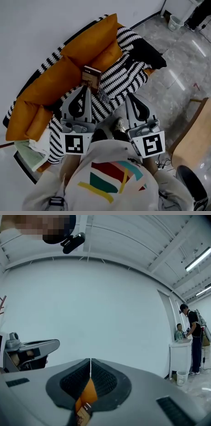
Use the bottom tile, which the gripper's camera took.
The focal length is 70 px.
nearest to cam (the spot at pixel (x=46, y=334)|the spot at pixel (x=127, y=294)) = spot at pixel (x=46, y=334)
farther item, the spot at pixel (x=82, y=266) vs the spot at pixel (x=125, y=269) = spot at pixel (x=125, y=269)
the spot at pixel (x=68, y=311) distance from lens (inches) = 30.1
point-to-point distance the spot at pixel (x=46, y=334)–the spot at pixel (x=127, y=294) (inches) = 54.9
point-to-point distance the spot at pixel (x=132, y=320)–the spot at pixel (x=68, y=311) (inches) = 38.1
viewer distance to the spot at pixel (x=137, y=351) (inches) = 38.9
the spot at pixel (x=132, y=320) depth (from camera) (inches) = 43.7
d(the spot at pixel (x=137, y=351), the spot at pixel (x=82, y=266)) (inches) = 68.5
